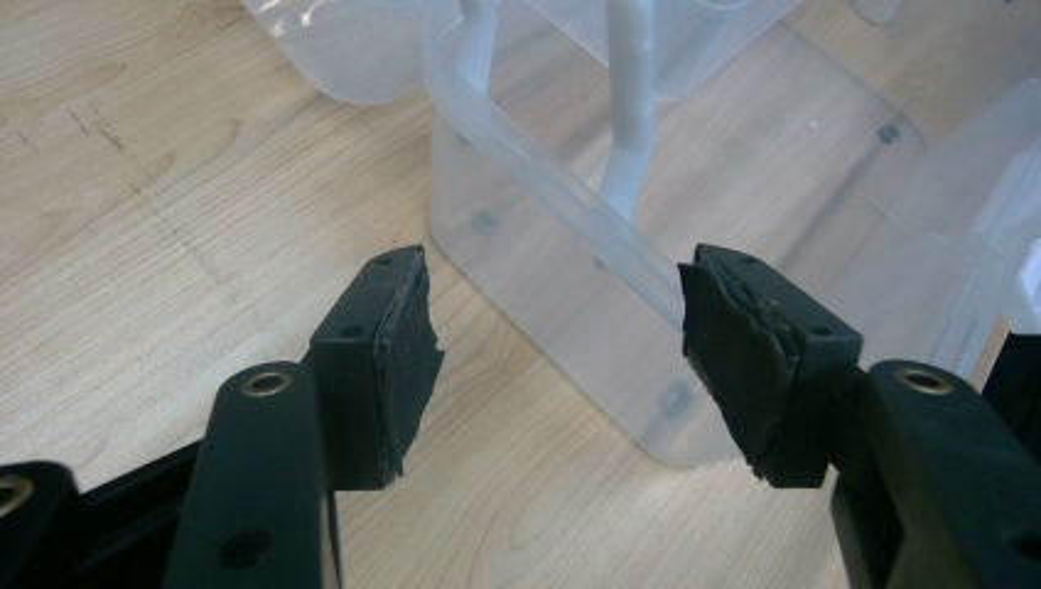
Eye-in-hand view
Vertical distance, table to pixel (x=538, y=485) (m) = 0.000
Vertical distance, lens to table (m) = 0.215
